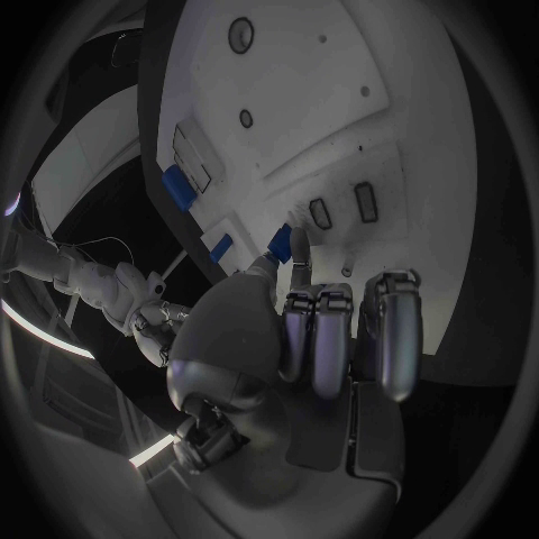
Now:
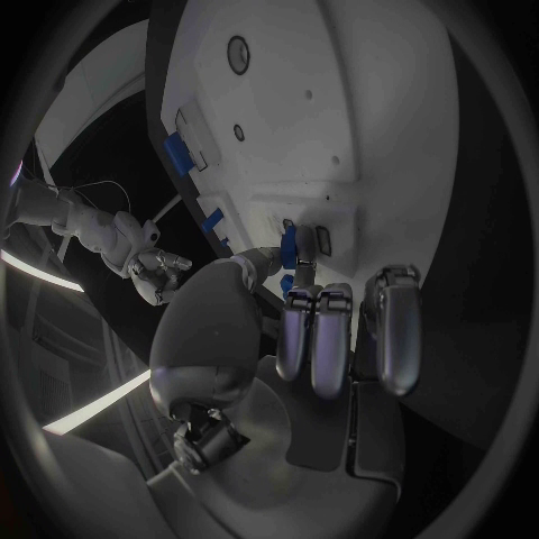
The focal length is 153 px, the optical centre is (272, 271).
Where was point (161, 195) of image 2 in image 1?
[165, 256]
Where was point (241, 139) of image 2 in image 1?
[249, 125]
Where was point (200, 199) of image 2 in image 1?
[204, 235]
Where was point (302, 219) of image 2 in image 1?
[335, 188]
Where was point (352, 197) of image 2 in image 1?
[386, 134]
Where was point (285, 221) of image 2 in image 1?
[312, 204]
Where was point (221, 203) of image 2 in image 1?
[229, 226]
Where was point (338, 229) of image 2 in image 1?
[382, 177]
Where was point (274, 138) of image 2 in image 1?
[289, 101]
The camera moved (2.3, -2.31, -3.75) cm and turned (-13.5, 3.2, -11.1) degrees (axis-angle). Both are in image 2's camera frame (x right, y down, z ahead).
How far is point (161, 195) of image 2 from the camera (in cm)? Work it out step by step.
Match in image 1: (165, 256)
Lens distortion: too large to triangulate
Depth ~ 101.4 cm
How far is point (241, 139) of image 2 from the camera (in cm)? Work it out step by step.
Match in image 1: (249, 125)
Lens distortion: too large to triangulate
Depth ~ 11.0 cm
